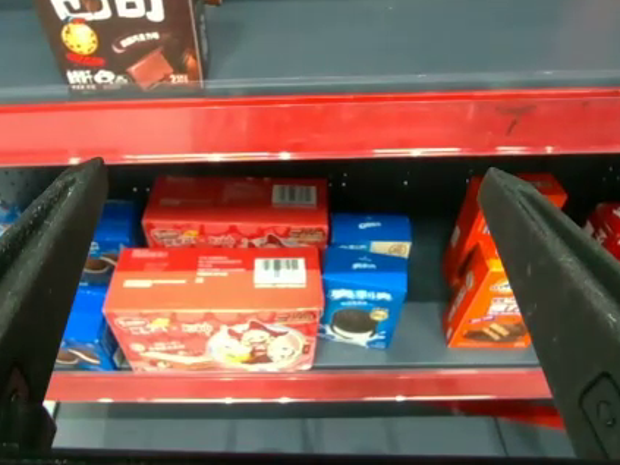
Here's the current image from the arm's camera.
Operator: Work out how far the red barcoded carton near (211, 311) is from the camera's viewpoint. [centimetres]
Robot: The red barcoded carton near (211, 311) sits about 50.1 centimetres away.
Operator: Compute the real length of the red barcoded carton near (211, 311). [centimetres]
Robot: Maybe 22.6 centimetres.
